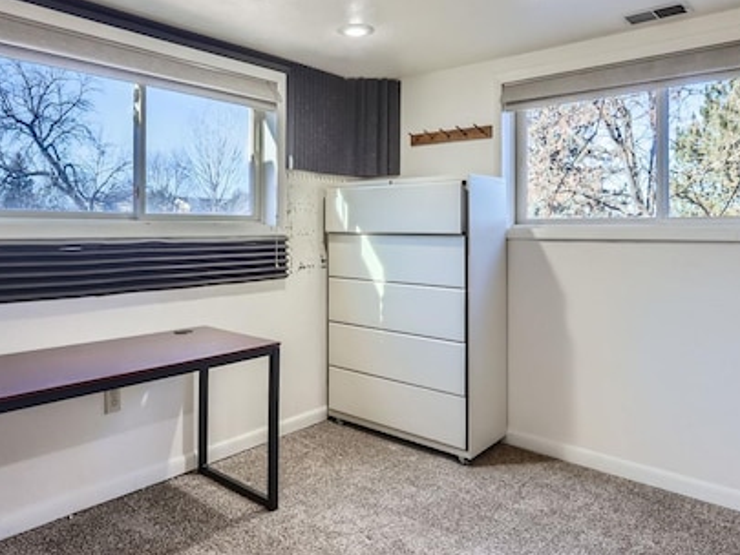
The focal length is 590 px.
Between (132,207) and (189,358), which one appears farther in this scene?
(132,207)

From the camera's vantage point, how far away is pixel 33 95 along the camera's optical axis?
7.62ft

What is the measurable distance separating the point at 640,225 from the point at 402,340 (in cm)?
135

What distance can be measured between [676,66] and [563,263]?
108cm

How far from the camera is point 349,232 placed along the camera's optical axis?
3.49m

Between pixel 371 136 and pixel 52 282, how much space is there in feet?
7.00

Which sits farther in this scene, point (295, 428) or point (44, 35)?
point (295, 428)

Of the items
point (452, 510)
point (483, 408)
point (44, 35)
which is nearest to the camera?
point (44, 35)

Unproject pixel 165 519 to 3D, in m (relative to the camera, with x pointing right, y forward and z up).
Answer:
(-0.86, 2.49, -1.00)

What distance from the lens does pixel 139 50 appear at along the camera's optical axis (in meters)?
2.55

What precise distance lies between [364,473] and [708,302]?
5.87 ft

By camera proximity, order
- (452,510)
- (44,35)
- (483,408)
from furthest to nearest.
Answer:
(483,408) > (452,510) > (44,35)

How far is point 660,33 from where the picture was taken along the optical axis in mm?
2791

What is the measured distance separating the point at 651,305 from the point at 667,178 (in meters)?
0.64

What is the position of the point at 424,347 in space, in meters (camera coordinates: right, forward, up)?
(0.29, 3.23, -0.37)

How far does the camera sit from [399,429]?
3.40 meters

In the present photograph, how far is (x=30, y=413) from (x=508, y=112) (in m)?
2.82

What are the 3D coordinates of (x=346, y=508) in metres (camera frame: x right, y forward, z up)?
(-0.11, 2.64, -0.99)

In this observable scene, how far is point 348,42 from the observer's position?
2979 millimetres

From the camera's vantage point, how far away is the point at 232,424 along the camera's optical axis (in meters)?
3.17

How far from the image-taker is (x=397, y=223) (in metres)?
3.26

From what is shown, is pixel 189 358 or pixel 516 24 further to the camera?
pixel 516 24

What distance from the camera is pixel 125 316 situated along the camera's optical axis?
8.63ft
